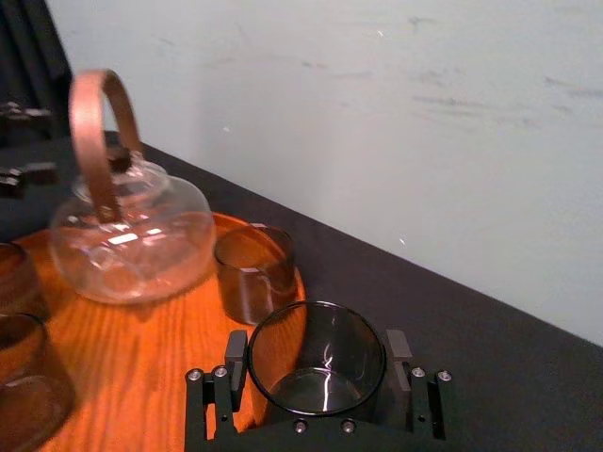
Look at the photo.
Input: Which lies at a shorter distance from the camera: the surface at (348, 155) or the surface at (556, 271)?
Output: surface at (556, 271)
Input: Could you tell me how far apart the surface at (451, 298) and the surface at (348, 155) really are? Report lengths in cm. Just the number.
Output: 17.7
Input: Can you tell how far the surface at (578, 109) is from the camera? Report lengths in cm. Just the number.
Output: 25.0
